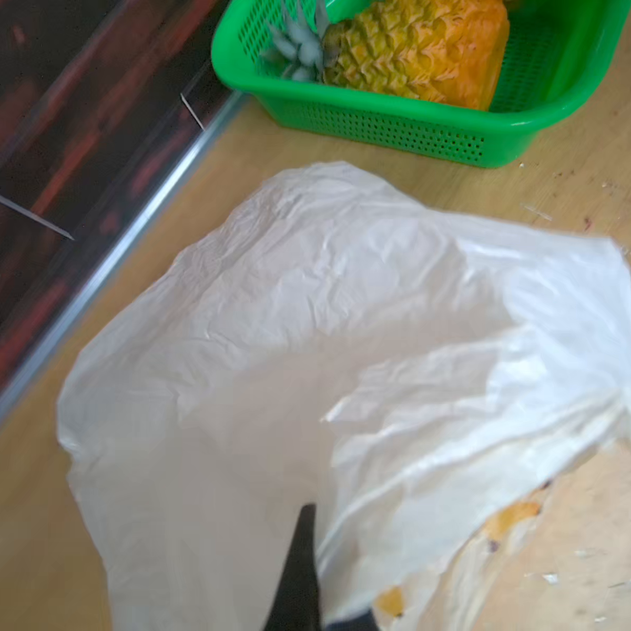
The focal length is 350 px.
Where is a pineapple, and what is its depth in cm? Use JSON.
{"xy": [417, 49], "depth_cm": 28.9}
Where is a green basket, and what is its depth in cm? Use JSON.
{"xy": [565, 33], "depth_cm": 35.7}
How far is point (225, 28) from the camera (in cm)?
37.3
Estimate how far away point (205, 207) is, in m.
0.45
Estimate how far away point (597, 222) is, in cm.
31.9
